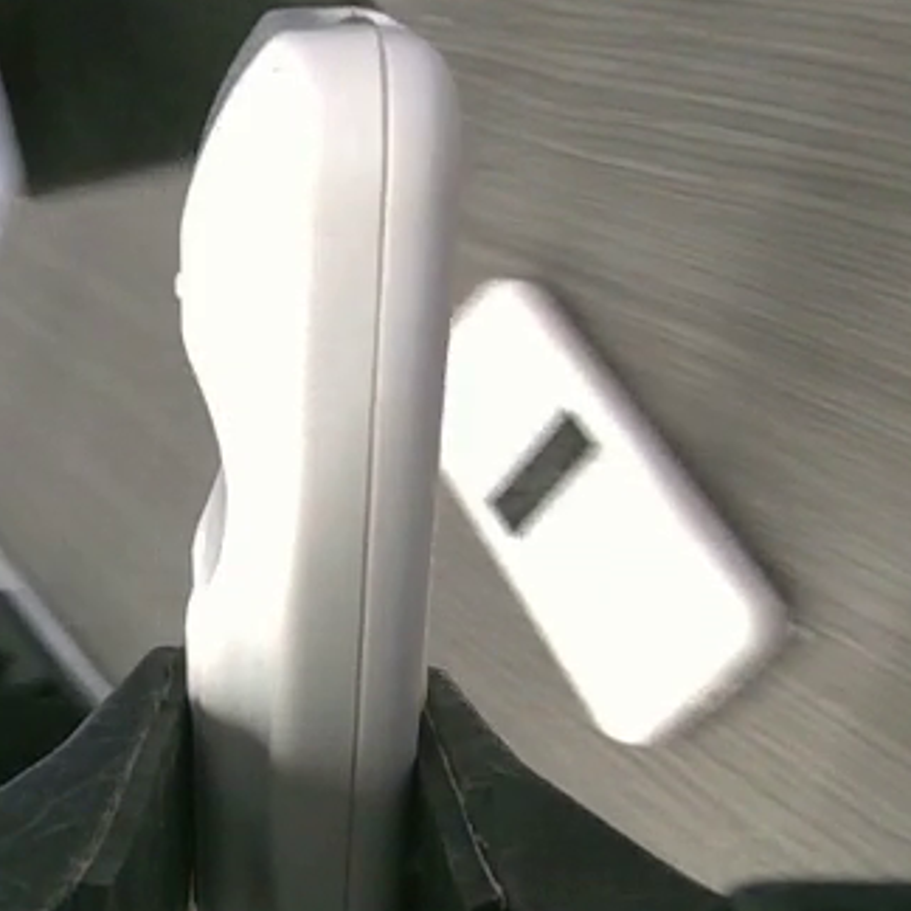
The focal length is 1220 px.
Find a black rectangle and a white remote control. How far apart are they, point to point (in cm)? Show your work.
Black rectangle: pixel (560, 451), depth: about 32.5 cm
White remote control: pixel (313, 240), depth: about 9.5 cm
Gap across the image: about 6.4 cm
Depth gap = 32.5 - 9.5 = 23.0 cm
Straight-line distance = sqrt(gap across the image^2 + depth gap^2) = sqrt(6.4^2 + 23.0^2) = 23.9 cm
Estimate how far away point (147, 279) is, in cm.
52.6
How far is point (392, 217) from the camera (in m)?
0.10
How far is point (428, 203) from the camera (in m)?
0.10
